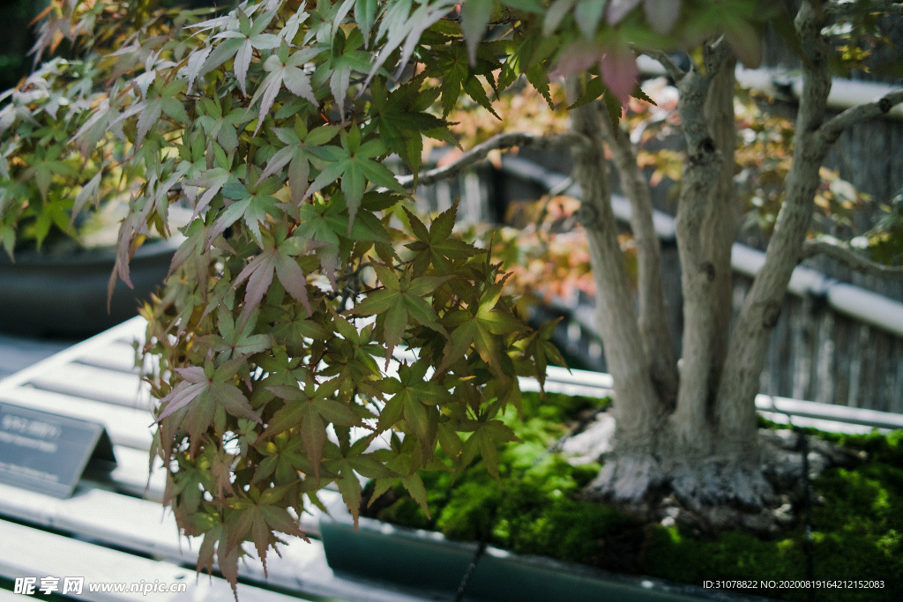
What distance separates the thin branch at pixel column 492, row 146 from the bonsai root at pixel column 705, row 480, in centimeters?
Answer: 28.5 centimeters.
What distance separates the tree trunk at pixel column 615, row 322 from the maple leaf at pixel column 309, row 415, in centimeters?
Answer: 33.9 centimeters.
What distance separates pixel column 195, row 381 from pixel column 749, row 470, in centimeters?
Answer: 40.9 centimeters.
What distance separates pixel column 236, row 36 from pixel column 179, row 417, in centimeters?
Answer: 18.7 centimeters.
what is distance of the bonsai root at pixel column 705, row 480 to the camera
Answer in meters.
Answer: 0.670 meters.
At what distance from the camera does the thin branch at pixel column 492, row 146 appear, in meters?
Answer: 0.592 meters.
